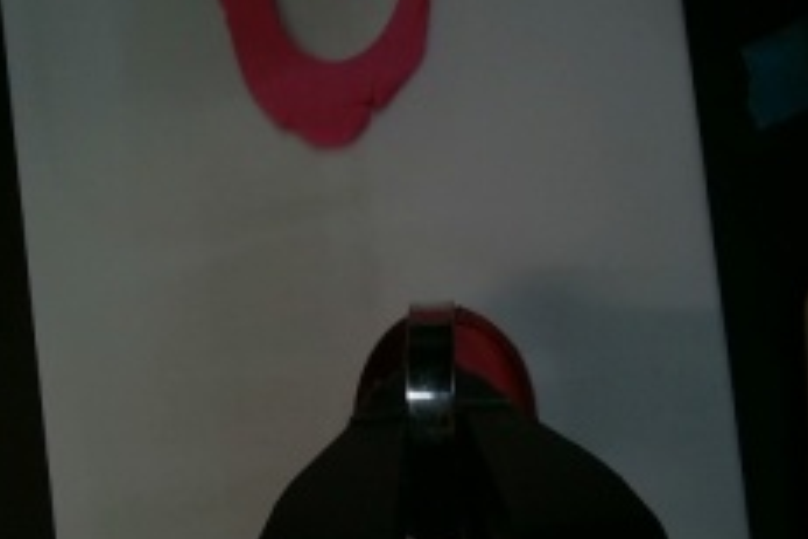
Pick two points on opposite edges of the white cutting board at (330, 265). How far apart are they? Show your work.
True span ≈ 25.9 cm
Edges: (32, 296), (707, 227)
Apparent span = √((707 - 32)² + (296 - 227)²) = 679 px
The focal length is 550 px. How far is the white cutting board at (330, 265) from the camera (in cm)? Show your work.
Distance from the camera = focal length · true span / apparent span = 550 · 25.9 / 679 = 21.0 cm
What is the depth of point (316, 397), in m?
0.204
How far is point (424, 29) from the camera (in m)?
0.202
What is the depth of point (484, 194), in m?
0.197
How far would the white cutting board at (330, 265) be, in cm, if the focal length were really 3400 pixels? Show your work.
Distance from the camera = focal length · true span / apparent span = 3400 · 25.9 / 679 = 129.7 cm
